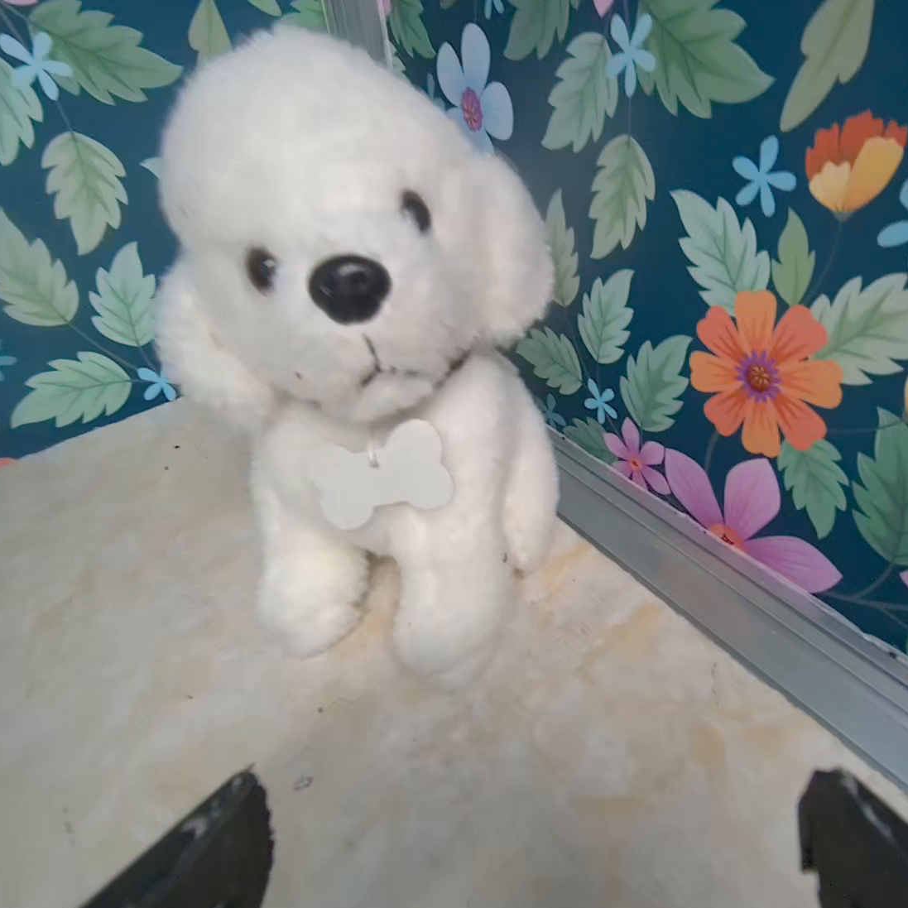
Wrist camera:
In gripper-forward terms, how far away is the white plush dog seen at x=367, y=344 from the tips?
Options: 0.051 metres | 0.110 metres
0.110 metres
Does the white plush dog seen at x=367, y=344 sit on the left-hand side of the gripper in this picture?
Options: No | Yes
Yes
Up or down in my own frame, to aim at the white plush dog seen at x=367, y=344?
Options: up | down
up
